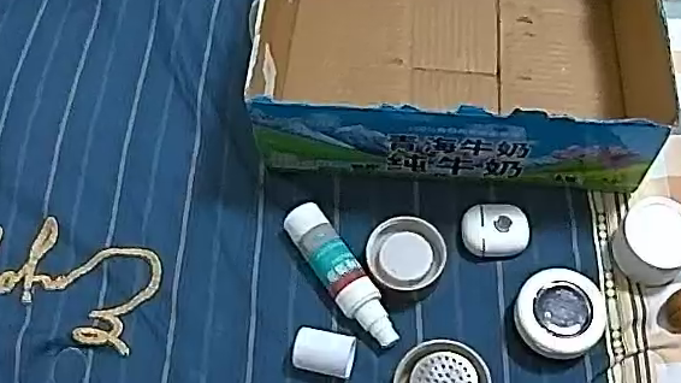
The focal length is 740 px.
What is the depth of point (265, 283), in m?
0.592
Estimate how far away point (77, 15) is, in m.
0.691
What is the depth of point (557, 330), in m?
0.566
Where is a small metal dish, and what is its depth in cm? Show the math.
Pixel: (408, 249)
Endpoints: (386, 221), (427, 289)
Size in pixels = √((427 - 386)² + (289 - 221)²) = 79 px
Actual size ≈ 6.6 cm
Distance from the camera = focal length × actual size / size in pixels = 740 × 6.6 / 79 = 61.8 cm
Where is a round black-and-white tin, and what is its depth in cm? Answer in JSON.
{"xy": [561, 313], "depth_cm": 57.4}
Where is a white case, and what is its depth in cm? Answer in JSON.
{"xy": [495, 231], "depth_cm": 60.6}
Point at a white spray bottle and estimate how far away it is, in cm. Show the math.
Pixel: (342, 274)
Endpoints: (296, 206), (389, 347)
Size in pixels = √((389 - 296)² + (347 - 206)²) = 169 px
Actual size ≈ 13.6 cm
Distance from the camera = focal length × actual size / size in pixels = 740 × 13.6 / 169 = 59.6 cm
